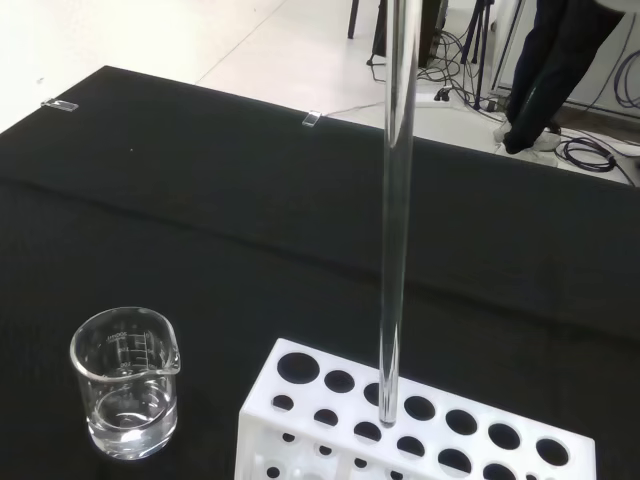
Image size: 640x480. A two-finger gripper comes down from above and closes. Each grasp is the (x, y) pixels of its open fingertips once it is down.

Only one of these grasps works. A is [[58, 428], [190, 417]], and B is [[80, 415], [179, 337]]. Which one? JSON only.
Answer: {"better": "B", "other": "slips"}

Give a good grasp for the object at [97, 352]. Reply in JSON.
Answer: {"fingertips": [[57, 382], [192, 357]]}

